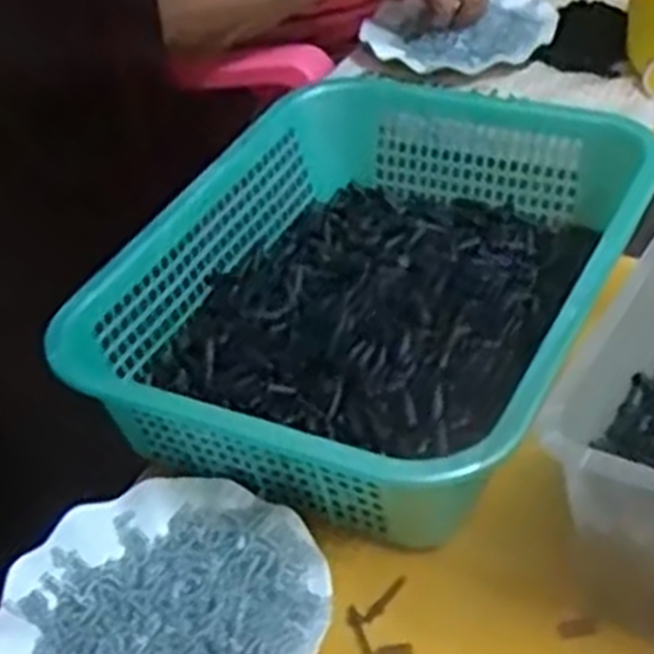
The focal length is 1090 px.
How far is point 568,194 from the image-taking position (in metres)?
0.84

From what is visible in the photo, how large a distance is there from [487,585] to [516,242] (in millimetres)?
299

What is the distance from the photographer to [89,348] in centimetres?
67.0

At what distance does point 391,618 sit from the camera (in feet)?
1.95

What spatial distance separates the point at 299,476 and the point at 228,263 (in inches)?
9.17

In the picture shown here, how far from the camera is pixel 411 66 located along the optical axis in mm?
1067

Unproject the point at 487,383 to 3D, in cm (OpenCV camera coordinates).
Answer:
(9.4, 3.4, 64.4)

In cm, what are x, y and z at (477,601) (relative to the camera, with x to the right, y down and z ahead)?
(8.4, 15.3, 59.9)

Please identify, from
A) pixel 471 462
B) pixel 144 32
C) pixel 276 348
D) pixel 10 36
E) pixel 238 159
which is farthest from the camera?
pixel 144 32

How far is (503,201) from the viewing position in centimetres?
85.6

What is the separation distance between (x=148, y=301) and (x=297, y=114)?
0.21 metres

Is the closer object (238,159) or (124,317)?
(124,317)

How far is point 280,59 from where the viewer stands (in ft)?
3.69

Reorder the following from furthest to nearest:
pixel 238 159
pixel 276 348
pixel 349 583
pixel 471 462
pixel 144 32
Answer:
pixel 144 32 → pixel 238 159 → pixel 276 348 → pixel 349 583 → pixel 471 462

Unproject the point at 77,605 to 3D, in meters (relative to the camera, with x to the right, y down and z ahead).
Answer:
(-0.138, 0.154, 0.592)

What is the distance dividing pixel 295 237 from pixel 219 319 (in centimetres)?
13.8

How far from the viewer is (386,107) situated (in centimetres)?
85.7

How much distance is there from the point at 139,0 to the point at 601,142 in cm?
46.7

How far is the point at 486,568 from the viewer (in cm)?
61.4

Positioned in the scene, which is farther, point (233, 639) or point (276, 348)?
point (276, 348)

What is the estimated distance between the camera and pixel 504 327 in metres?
0.69

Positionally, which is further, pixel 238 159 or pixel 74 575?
pixel 238 159

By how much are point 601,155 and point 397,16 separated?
0.43m
